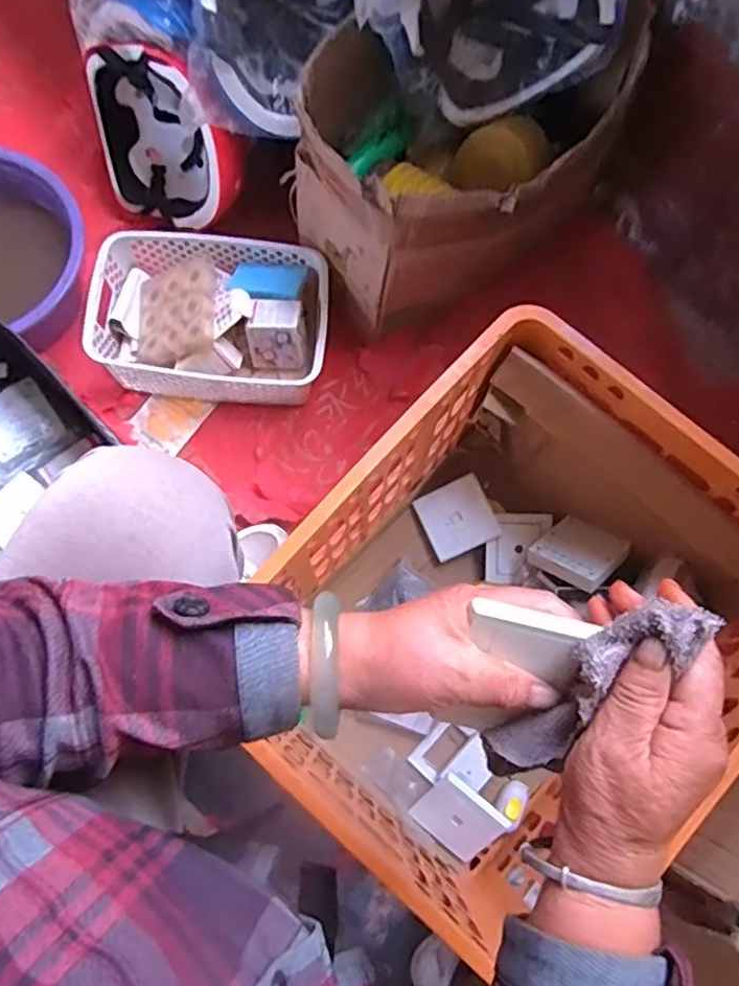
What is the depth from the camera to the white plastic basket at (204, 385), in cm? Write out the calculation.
Edge pixels: (82, 319), (328, 317)
Real span parallel to the image plane ≈ 32.5 cm
Span in the image = √((328 − 82)² + (319 − 317)²) = 246 px
Focal length ≈ 640 px
Depth = focal length × real span / span in the image = 640 × 32.5 / 246 = 84.6 cm
